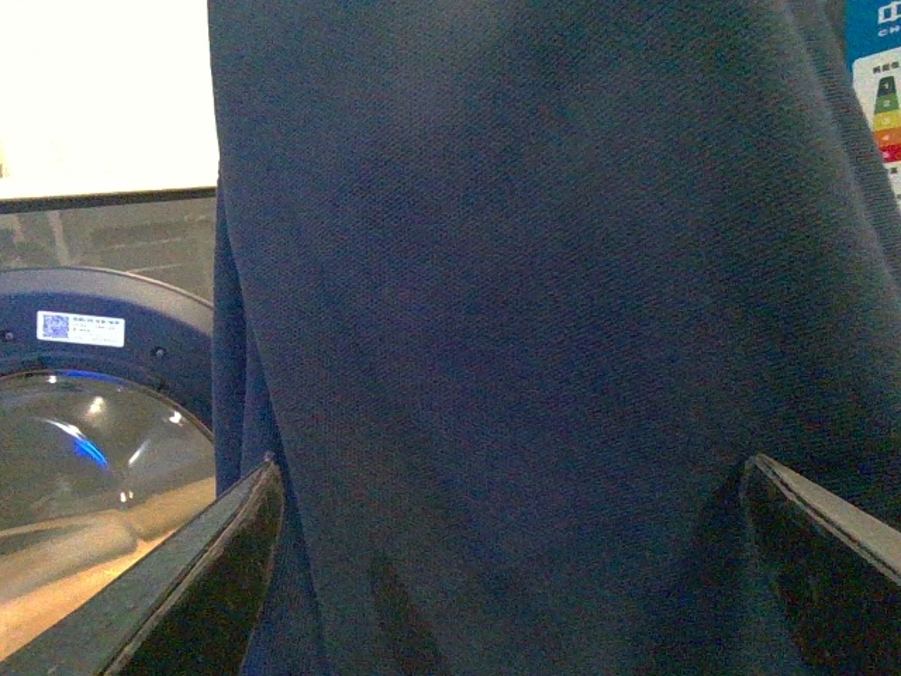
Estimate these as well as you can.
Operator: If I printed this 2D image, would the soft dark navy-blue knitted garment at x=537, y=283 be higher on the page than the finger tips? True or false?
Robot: True.
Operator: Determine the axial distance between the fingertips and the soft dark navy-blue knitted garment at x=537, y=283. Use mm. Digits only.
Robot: 23
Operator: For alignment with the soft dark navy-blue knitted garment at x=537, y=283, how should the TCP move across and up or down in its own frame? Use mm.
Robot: right: 9 / up: 26
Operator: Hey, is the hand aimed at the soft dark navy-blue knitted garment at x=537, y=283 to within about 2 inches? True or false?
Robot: True.
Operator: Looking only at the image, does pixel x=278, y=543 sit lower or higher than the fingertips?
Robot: Lower.
